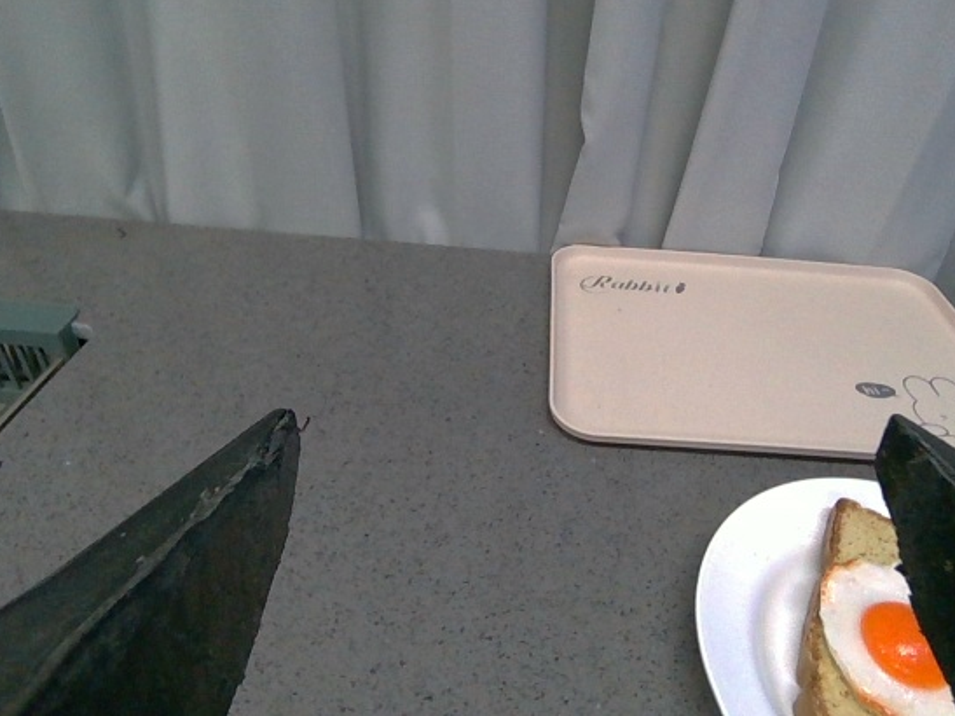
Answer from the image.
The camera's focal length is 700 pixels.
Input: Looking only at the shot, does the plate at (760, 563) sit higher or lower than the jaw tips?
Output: lower
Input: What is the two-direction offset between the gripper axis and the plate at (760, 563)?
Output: 12.7 cm right, then 24.8 cm down
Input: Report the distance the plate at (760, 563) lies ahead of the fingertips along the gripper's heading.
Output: 18.6 cm
